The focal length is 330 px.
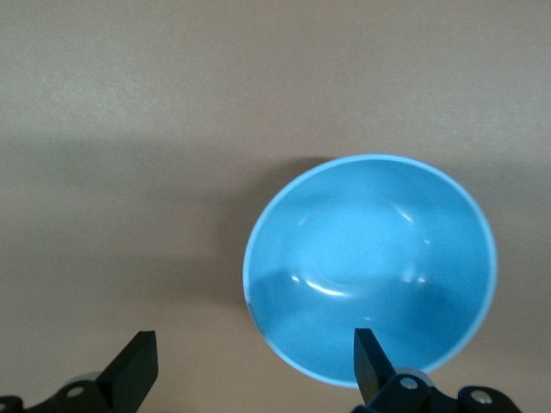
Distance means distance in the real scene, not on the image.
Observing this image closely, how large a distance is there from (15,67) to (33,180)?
73 millimetres

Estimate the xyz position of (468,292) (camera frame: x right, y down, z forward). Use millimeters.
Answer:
(109, 48, 190)

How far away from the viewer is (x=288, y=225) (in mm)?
215

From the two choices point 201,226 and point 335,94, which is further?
point 201,226

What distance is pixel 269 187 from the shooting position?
0.738 feet

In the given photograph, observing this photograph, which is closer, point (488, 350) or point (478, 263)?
point (478, 263)

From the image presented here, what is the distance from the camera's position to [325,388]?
10.14 inches

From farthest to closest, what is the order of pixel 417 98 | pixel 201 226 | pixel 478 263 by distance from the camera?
pixel 201 226
pixel 417 98
pixel 478 263

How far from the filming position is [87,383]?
107 mm

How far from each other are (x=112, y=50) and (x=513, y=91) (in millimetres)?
254

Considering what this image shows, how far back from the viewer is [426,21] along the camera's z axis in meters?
0.200

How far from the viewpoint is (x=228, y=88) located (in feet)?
0.696

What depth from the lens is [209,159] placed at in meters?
0.222

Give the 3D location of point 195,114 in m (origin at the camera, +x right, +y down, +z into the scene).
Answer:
(-0.054, -0.062, 0.217)

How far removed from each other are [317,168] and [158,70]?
125 millimetres

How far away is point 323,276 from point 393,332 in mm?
57

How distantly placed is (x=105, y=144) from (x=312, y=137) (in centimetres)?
13.9

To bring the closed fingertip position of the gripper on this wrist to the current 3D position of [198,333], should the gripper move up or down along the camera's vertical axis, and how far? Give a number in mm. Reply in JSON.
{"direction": "down", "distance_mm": 31}

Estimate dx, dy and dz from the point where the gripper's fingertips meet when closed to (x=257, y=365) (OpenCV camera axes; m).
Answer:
(-0.005, 0.057, 0.091)

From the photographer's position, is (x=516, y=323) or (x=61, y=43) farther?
(x=516, y=323)

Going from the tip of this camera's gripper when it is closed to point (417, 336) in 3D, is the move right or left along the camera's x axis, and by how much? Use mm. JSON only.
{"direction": "right", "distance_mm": 97}

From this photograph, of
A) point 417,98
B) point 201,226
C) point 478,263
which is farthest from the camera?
point 201,226

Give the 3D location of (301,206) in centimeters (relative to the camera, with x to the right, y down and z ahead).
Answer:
(1.5, -0.2, 21.2)

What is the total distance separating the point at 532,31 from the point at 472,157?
79mm

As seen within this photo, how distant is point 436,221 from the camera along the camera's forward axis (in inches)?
7.88

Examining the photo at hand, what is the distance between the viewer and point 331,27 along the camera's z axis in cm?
20.3

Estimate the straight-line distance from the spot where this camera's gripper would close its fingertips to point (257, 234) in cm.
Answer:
5.1
